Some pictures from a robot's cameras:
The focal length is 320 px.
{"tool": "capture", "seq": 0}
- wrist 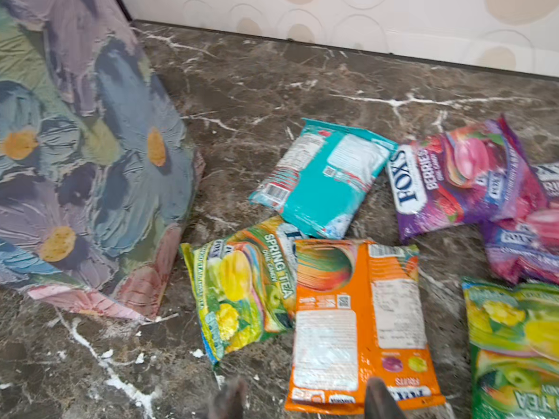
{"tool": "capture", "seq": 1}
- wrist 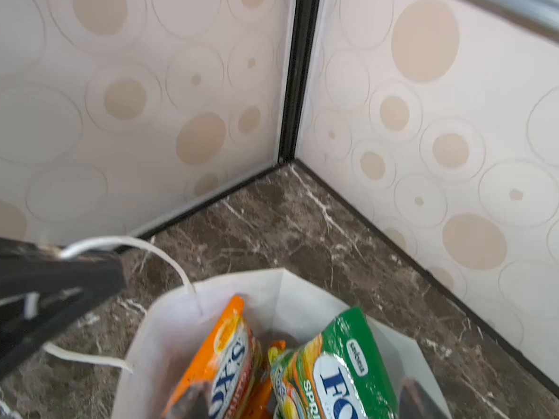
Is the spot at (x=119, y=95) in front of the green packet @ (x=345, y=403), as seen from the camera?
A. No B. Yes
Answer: A. No
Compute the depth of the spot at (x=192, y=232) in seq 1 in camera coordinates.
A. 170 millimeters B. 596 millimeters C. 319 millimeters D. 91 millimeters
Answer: B. 596 millimeters
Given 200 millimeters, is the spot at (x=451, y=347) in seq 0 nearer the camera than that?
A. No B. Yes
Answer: A. No
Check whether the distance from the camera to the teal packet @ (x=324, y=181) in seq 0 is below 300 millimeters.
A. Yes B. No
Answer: B. No
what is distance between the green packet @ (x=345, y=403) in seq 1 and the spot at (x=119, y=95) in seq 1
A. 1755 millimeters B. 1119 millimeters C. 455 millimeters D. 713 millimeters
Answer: C. 455 millimeters
